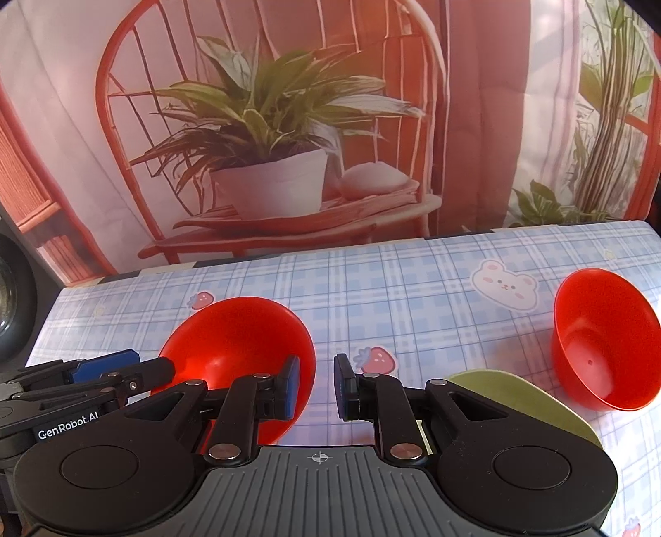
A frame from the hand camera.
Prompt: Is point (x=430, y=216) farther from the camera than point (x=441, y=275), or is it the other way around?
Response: Probably point (x=430, y=216).

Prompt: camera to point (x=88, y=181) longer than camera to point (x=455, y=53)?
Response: yes

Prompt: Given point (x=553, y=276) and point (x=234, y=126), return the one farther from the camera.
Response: Point (x=234, y=126) is the farther one.

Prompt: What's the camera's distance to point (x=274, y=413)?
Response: Around 90 mm.

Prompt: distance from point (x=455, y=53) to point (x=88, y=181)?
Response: It's about 493 mm.

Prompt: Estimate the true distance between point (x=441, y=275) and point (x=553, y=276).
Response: The distance is about 118 mm.

